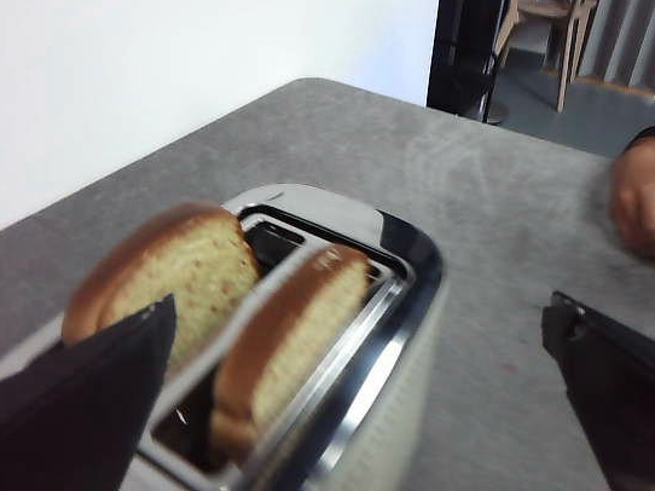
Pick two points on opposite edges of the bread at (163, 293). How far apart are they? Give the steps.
Actual size ≈ 6.5 cm
Opposite edges: (117, 247), (207, 337)
Size in the image = √((207 − 117)² + (337 − 247)²) = 127 px
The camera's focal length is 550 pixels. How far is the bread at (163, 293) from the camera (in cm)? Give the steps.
Distance = focal length × actual size ÷ size in the image = 550 × 6.5 ÷ 127 = 28.1 cm
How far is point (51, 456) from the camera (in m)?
0.086
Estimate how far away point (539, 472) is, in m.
0.413
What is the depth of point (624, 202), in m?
0.672
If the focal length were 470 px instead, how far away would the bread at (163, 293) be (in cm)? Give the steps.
Distance = focal length × actual size ÷ size in the image = 470 × 6.5 ÷ 127 = 24.1 cm
